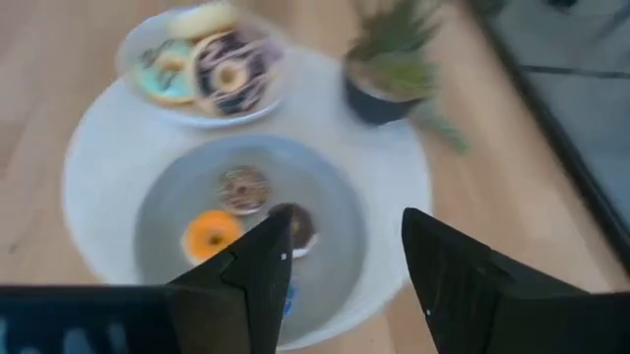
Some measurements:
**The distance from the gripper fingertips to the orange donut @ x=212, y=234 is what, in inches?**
7.0

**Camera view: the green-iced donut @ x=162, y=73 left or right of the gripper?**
left

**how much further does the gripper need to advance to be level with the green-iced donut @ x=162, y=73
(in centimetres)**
24.9

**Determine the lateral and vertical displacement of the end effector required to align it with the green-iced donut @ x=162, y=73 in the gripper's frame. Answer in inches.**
left: 6.7, then up: 1.6

